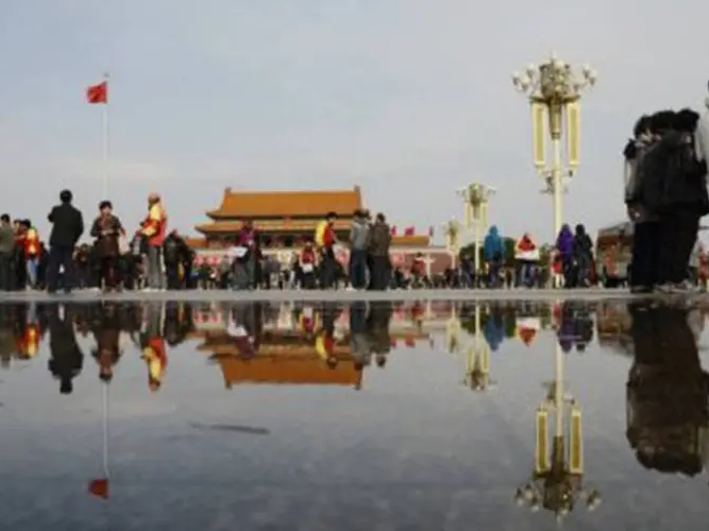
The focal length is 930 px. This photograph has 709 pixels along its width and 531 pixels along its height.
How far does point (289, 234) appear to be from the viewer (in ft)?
217

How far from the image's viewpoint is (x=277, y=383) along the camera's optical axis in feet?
9.05

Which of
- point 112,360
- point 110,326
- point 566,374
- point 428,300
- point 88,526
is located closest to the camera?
point 88,526

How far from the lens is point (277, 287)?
32.1 meters

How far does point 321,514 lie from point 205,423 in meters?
0.82

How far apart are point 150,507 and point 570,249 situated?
18915mm

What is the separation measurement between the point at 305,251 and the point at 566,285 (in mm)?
5847

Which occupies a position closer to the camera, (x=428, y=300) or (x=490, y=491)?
(x=490, y=491)

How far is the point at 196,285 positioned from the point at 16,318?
2788cm

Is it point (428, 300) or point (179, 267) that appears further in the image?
point (179, 267)

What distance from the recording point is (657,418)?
200cm

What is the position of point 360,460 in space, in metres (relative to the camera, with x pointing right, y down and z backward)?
(0.01, 0.34, -1.64)

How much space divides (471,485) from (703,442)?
0.57m

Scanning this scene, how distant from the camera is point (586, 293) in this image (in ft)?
38.3

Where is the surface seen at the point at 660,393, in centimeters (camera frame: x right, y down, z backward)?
(78, 33, -238)

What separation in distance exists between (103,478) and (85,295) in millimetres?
11363

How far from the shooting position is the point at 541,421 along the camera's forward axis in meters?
2.03

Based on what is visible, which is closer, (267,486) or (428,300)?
(267,486)

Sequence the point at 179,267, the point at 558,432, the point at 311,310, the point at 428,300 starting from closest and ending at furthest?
the point at 558,432, the point at 311,310, the point at 428,300, the point at 179,267

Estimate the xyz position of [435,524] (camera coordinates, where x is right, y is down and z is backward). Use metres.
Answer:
(0.11, 0.34, -1.22)

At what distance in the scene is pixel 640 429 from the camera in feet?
6.20

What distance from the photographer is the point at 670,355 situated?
326cm

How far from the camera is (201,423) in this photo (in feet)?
6.74
